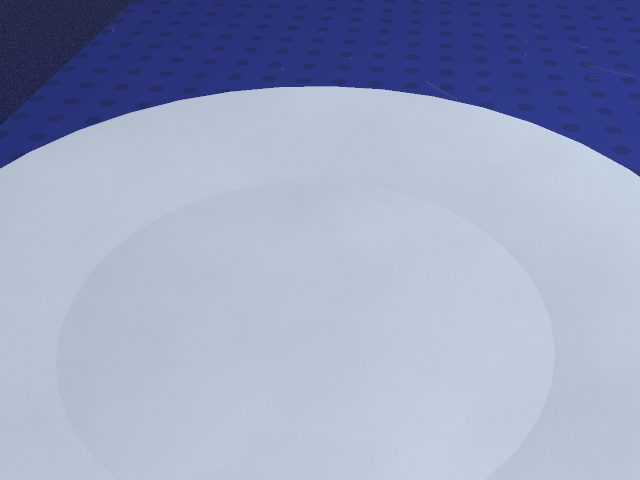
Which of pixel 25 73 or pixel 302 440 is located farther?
pixel 25 73

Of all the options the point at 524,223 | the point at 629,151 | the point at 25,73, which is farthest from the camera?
the point at 25,73

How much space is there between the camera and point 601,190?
254 mm

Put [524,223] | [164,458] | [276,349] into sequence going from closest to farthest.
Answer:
[164,458] < [276,349] < [524,223]

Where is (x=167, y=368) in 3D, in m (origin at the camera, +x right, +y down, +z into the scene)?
(-0.045, 0.038, 0.203)

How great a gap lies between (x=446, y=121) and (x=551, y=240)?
0.260 ft

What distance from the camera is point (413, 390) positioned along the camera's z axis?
19.6cm

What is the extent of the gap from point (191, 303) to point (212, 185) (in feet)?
0.23

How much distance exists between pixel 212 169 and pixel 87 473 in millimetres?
143

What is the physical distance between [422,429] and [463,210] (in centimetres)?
10.5

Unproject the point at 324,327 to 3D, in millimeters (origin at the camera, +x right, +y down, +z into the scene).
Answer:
(1, 27, 216)

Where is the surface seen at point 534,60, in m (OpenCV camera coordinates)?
(0.122, -0.102, 0.390)

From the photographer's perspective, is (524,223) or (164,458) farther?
(524,223)

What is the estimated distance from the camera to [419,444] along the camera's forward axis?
181 millimetres

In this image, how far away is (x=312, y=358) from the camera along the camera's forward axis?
20.6 centimetres

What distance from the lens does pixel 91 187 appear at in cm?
26.7

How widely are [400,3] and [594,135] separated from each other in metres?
0.20

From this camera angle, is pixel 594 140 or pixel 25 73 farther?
pixel 25 73

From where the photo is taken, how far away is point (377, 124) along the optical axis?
0.989ft

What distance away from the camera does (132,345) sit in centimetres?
21.1

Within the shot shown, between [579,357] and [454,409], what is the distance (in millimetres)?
43

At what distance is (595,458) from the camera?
0.17 m

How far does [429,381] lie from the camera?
0.650ft
